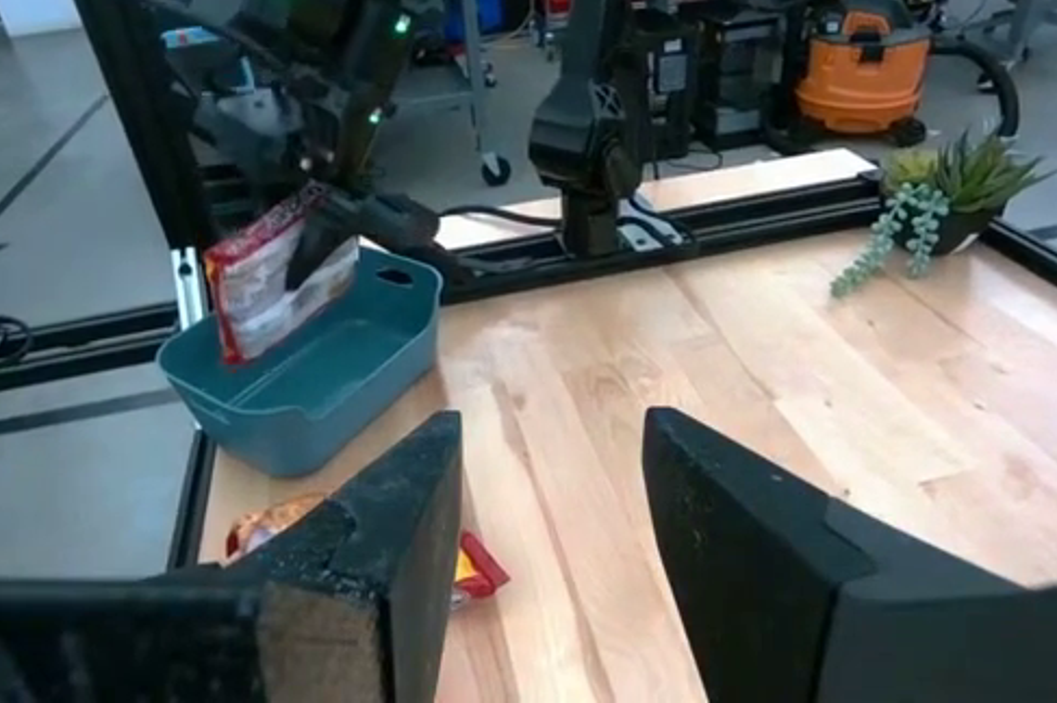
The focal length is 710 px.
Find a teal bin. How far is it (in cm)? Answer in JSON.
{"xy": [298, 411], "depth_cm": 46.4}
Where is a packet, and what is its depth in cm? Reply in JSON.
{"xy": [259, 311], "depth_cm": 47.6}
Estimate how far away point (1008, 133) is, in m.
2.686
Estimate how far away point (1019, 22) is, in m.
3.092
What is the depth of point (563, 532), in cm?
44.5
